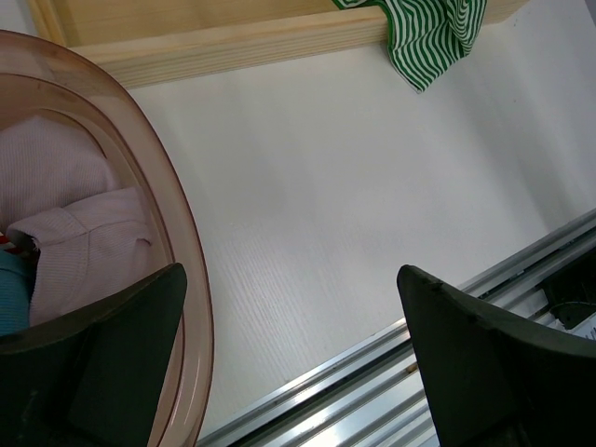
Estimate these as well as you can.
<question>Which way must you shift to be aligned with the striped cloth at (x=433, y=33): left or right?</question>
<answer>right</answer>
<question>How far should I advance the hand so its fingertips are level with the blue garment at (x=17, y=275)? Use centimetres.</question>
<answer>~2.4 centimetres</answer>
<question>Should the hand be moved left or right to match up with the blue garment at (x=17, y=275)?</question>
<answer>left</answer>
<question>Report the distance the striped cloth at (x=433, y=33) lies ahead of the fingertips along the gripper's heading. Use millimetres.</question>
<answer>~366 millimetres</answer>
